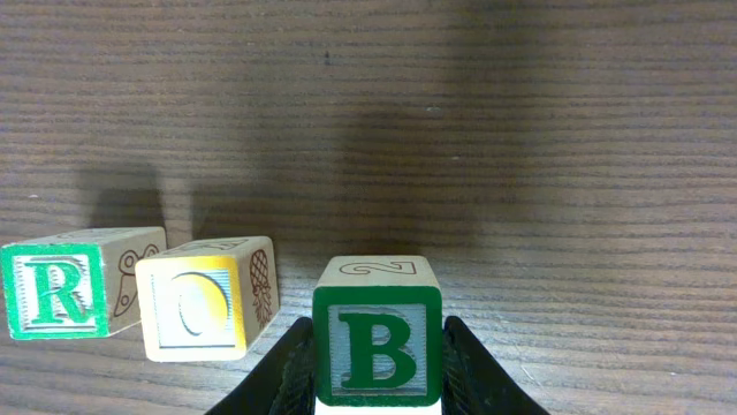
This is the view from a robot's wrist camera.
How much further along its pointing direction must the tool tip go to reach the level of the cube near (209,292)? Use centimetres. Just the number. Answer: 1.0
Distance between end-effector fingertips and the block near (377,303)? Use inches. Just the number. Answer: 0.7
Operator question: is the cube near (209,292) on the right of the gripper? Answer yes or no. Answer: no
